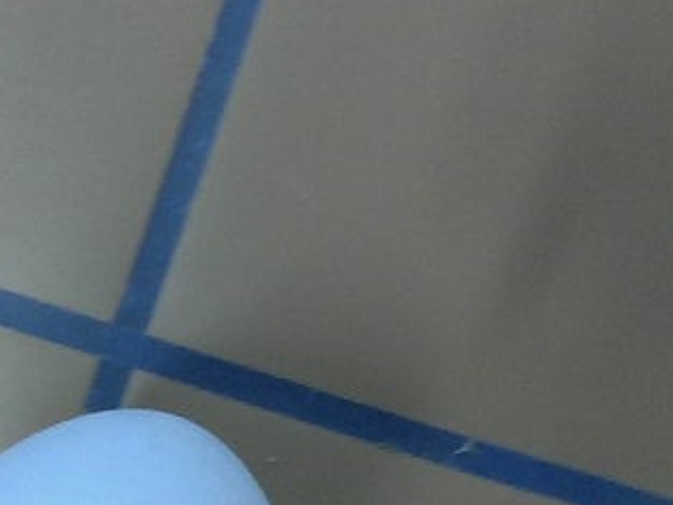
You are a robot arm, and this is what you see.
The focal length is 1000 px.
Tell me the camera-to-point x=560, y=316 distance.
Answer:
I'd say 0.285 m.
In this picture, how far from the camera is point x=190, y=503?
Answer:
I'd say 0.159 m.
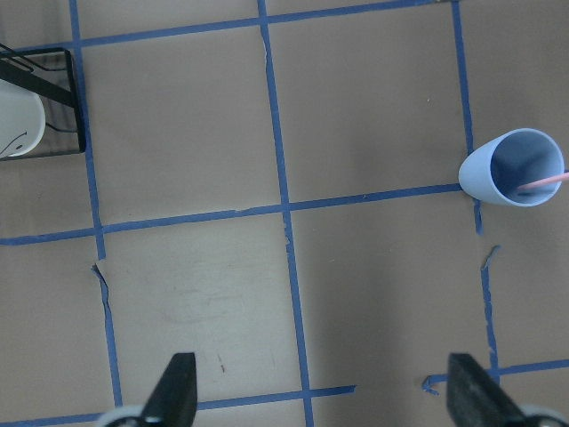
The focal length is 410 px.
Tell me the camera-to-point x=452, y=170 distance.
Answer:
I'd say 0.523 m.
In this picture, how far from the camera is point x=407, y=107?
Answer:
I'd say 0.522 m.
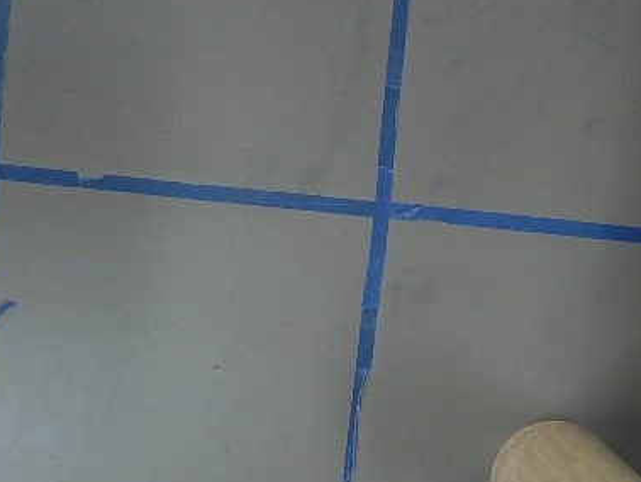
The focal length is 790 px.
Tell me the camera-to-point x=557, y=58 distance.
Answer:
I'd say 0.483 m.
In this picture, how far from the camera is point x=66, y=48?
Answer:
I'd say 0.485 m.
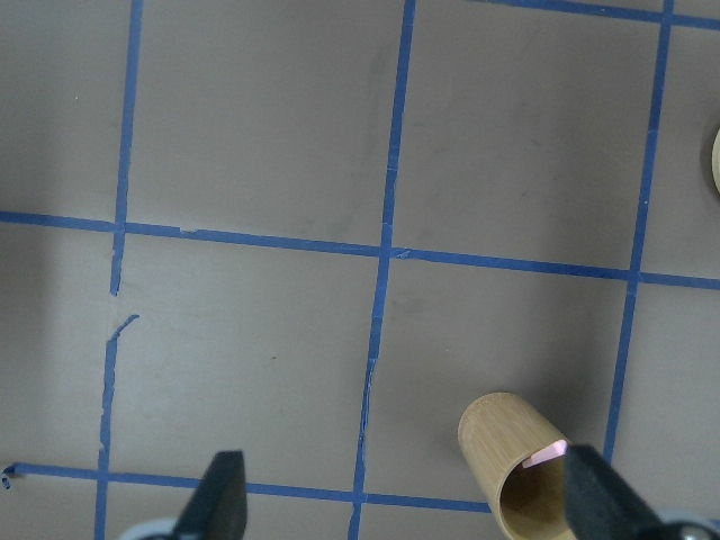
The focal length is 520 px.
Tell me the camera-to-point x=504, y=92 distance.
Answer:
I'd say 0.478 m.
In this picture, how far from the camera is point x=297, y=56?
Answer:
I'd say 0.471 m.
